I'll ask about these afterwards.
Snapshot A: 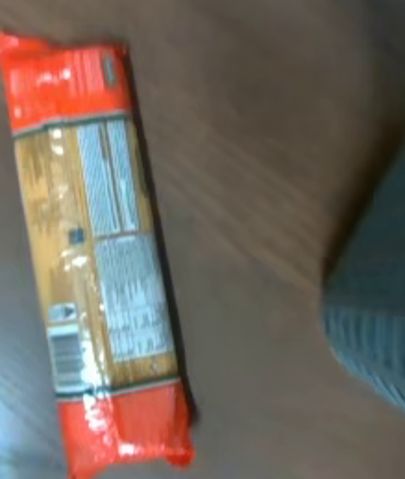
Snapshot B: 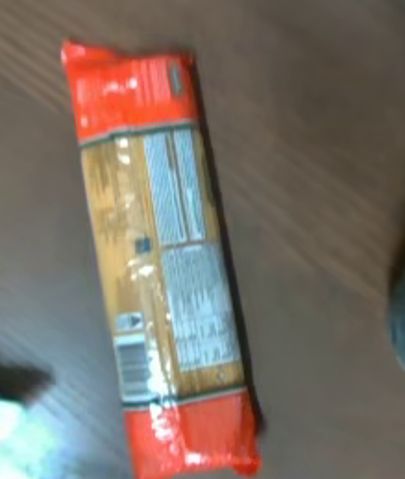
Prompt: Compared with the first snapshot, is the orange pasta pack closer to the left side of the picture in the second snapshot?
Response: no

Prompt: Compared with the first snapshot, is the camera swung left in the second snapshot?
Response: yes

